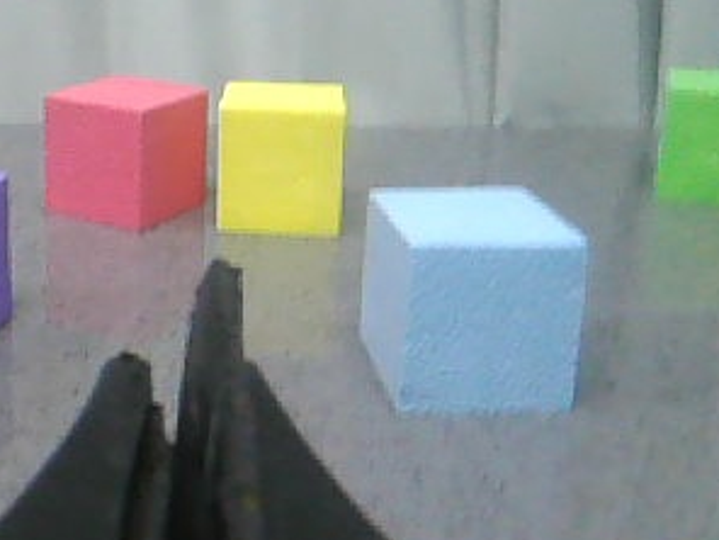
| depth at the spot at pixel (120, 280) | 51.0 centimeters |
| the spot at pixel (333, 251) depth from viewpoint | 56.4 centimeters |
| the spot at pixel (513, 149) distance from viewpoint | 76.5 centimeters |
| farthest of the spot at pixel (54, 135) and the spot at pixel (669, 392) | The spot at pixel (54, 135) |
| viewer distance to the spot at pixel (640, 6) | 80.8 centimeters |
